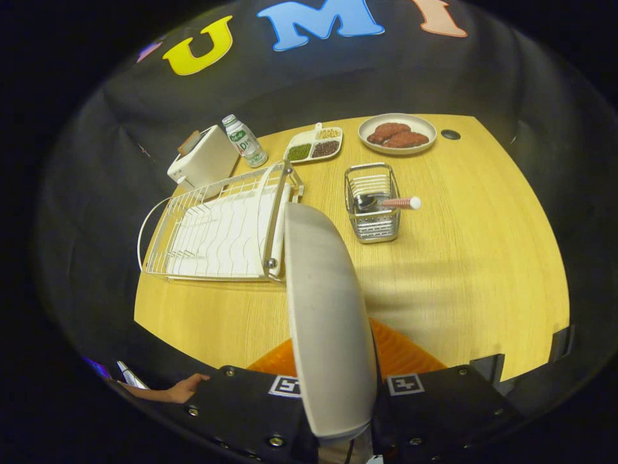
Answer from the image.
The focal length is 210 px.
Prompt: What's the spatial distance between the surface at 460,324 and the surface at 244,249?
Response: About 41.8 centimetres

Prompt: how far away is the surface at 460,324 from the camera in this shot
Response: About 21.2 centimetres

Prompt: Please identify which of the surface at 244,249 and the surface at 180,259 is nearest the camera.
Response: The surface at 244,249

